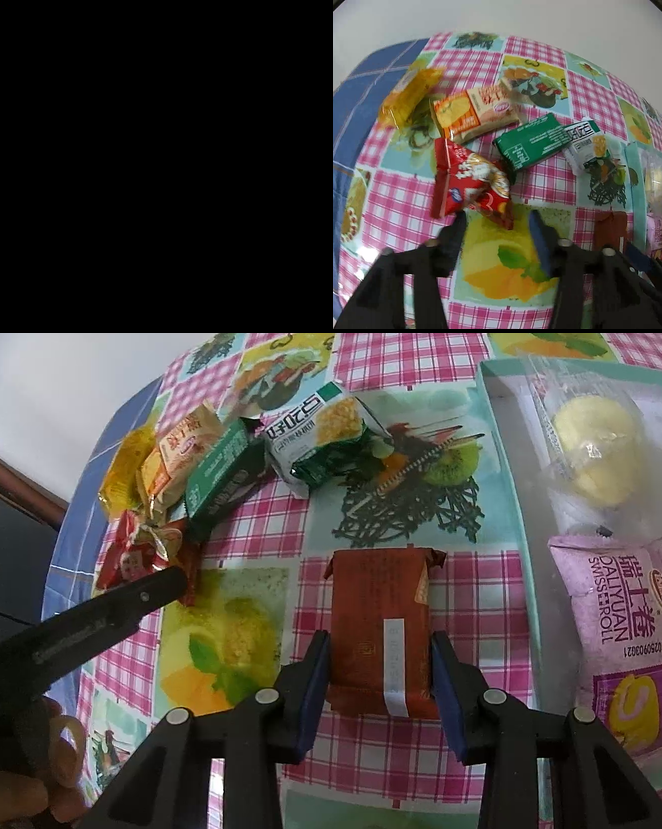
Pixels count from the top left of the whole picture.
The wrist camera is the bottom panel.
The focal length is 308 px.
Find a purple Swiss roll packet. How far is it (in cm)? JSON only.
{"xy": [620, 615], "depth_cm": 8.2}
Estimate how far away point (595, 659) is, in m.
0.08
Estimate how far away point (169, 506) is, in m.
0.21
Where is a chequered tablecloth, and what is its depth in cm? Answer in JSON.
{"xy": [411, 337], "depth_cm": 20.4}
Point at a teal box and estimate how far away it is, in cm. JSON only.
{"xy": [511, 485], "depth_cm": 11.8}
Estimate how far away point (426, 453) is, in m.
0.17
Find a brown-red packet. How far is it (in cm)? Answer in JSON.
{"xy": [381, 631], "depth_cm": 11.4}
